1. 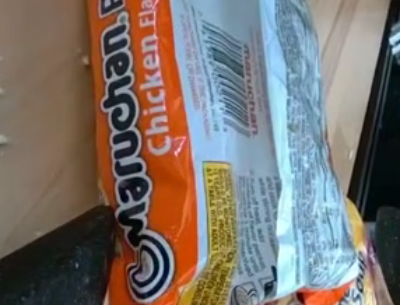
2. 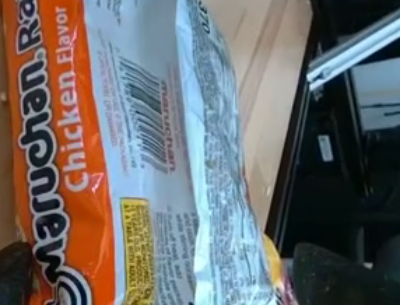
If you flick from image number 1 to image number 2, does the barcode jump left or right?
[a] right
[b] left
b
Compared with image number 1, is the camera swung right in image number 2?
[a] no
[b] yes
b
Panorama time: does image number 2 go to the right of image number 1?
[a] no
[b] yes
b
